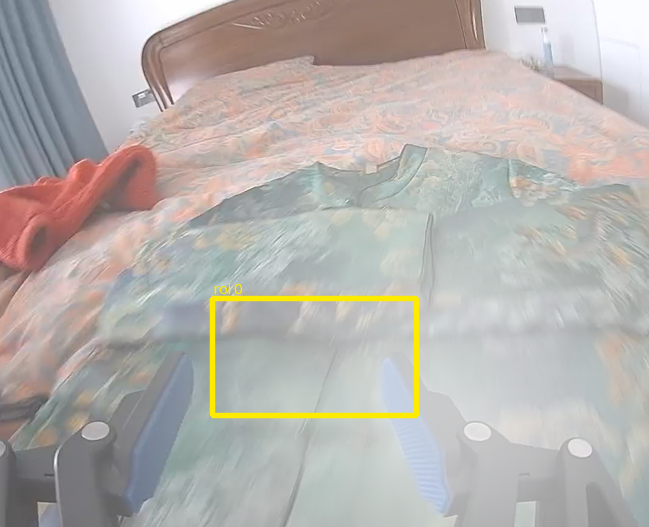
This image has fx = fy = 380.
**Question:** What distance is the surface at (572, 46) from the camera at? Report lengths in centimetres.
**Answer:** Roughly 141.7 cm from the viewpoint.

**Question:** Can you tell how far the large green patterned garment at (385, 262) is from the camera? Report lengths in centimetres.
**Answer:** 29.5 cm, roughly.

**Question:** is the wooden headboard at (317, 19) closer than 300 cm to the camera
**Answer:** yes

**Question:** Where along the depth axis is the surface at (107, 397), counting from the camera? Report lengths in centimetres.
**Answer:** Close to 25.0 cm.

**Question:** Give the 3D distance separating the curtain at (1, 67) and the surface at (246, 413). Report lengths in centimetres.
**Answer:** That's roughly 234.5 cm.

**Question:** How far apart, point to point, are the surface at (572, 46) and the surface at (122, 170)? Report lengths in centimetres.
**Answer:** Around 213.4 cm.

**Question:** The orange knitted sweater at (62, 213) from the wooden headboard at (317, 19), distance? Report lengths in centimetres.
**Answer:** The distance is about 145.8 cm.

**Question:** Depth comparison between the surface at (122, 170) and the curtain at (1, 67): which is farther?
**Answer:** The more distant is the curtain at (1, 67).

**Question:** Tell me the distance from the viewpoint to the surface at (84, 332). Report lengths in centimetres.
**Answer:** Roughly 36.7 cm from the viewpoint.

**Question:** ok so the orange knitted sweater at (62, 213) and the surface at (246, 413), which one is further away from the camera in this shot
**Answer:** The orange knitted sweater at (62, 213) is the farther one.

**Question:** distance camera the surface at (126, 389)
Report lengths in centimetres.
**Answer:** Depth: 25.5 cm.

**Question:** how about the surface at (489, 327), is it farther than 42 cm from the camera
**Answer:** no

